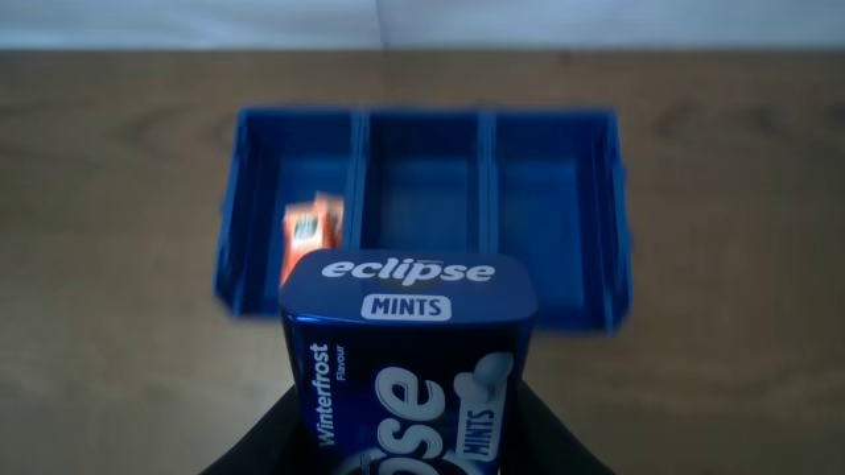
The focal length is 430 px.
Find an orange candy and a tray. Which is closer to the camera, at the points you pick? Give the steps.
Orange candy: pixel (310, 227), depth ≈ 34.5 cm
Tray: pixel (615, 226), depth ≈ 31.2 cm
Depths: 31.2 < 34.5
Answer: tray
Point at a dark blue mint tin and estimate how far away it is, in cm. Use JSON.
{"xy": [409, 345], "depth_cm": 5.8}
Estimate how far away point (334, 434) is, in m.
0.065
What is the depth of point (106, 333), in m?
0.379
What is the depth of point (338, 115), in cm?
34.1
